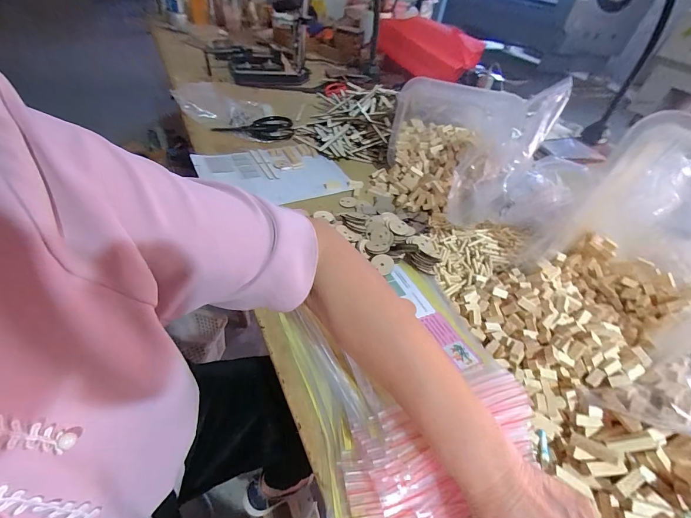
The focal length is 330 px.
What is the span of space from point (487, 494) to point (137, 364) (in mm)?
262

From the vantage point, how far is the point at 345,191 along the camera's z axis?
0.648 meters

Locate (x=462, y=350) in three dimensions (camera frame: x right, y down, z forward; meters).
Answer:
(0.139, 0.108, 0.392)

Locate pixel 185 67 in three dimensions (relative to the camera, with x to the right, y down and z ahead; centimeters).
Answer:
(-49.4, -59.0, 101.9)

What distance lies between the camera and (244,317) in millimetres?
1233

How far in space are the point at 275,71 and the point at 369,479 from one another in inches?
41.30

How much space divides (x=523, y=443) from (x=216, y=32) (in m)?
1.648

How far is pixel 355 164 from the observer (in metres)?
0.742

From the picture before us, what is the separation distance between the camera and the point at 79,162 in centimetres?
16.8

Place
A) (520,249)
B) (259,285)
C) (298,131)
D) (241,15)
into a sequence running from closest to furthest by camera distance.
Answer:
(259,285), (520,249), (298,131), (241,15)

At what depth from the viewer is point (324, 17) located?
1.694 m

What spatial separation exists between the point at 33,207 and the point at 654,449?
0.509 m

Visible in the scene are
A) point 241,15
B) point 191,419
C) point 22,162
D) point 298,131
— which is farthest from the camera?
point 241,15

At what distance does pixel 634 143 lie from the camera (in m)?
0.374

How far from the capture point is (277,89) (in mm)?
985

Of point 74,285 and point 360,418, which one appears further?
point 360,418

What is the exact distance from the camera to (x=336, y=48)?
1.290 m

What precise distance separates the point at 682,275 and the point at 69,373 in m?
0.828

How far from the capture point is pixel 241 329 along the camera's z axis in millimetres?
1236

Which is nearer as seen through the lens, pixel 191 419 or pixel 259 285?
pixel 259 285

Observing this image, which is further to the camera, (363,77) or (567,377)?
(363,77)

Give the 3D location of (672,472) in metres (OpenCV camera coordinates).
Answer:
(0.308, 0.201, 0.311)

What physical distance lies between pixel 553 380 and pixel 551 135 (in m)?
0.890
